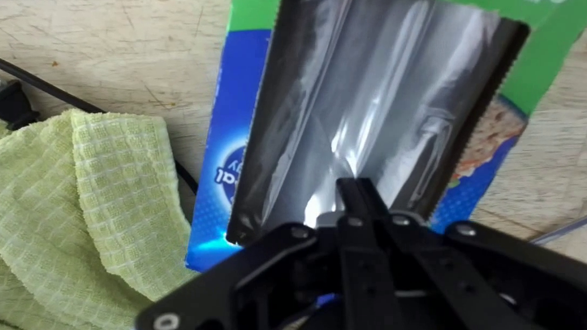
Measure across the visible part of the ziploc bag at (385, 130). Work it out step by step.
True size ≈ 8.7 cm
Opposite edges: (258, 99), (462, 150)
Size in the image = sqrt((462 - 258)^2 + (150 - 99)^2) = 210 px
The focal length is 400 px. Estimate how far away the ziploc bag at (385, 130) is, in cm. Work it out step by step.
Depth = focal length * true size / size in the image = 400 * 8.7 / 210 = 16.6 cm
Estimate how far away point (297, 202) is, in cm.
19.1
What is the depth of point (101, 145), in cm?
24.2
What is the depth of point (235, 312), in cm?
9.3
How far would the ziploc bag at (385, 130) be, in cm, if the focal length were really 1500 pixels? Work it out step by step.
Depth = focal length * true size / size in the image = 1500 * 8.7 / 210 = 62.1 cm
